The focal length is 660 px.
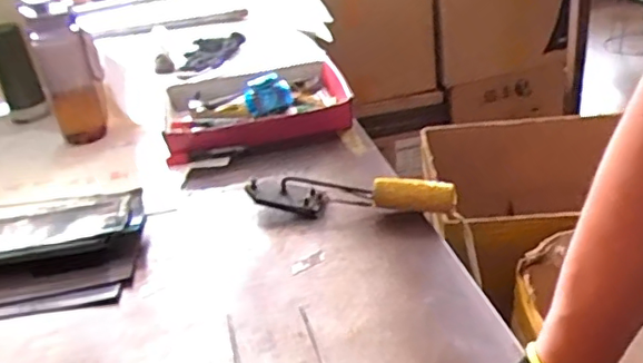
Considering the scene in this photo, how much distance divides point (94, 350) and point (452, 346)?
35.9cm

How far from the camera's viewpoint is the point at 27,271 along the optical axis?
80.9cm

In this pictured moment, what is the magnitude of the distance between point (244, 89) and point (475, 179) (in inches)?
24.24

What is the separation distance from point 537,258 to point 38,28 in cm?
93.6

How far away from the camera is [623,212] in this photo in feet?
1.383

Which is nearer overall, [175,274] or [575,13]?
[175,274]

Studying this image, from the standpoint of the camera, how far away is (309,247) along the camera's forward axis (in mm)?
805

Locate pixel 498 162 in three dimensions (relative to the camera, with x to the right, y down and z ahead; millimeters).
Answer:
(414, -45, 1550)

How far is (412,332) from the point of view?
649mm

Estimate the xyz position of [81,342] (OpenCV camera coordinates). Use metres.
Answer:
(-0.249, 0.167, 0.690)

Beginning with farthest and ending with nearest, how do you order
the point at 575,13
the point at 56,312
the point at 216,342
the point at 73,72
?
the point at 575,13 → the point at 73,72 → the point at 56,312 → the point at 216,342

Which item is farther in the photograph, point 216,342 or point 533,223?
point 533,223

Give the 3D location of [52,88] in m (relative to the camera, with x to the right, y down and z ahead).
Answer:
(-0.471, -0.163, 1.166)

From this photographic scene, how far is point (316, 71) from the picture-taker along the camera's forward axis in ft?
4.290

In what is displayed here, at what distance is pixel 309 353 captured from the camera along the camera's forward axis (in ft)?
2.095

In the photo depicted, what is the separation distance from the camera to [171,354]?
65.6cm

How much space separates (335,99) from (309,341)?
640mm

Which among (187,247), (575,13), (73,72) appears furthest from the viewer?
(575,13)

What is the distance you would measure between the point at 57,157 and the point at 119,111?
15.8cm

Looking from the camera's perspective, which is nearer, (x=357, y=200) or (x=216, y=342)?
(x=216, y=342)

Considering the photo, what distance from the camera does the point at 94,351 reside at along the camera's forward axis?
2.221 ft

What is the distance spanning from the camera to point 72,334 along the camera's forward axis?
2.304 feet

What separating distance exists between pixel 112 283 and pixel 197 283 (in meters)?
0.103
